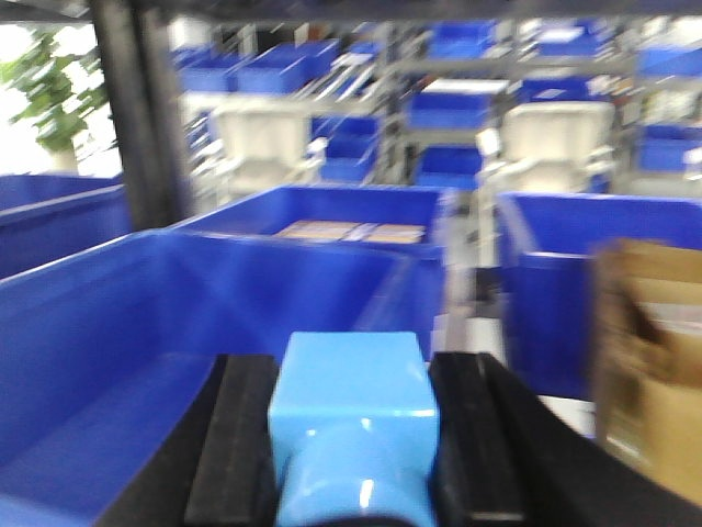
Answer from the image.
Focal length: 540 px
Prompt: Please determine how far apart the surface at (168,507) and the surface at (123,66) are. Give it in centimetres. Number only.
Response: 84.9

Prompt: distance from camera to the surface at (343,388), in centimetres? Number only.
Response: 9.7

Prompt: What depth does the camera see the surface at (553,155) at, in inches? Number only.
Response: 78.9

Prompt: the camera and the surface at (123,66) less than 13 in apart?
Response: No

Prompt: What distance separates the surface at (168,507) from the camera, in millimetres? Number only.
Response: 71

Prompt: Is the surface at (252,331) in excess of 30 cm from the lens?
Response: Yes

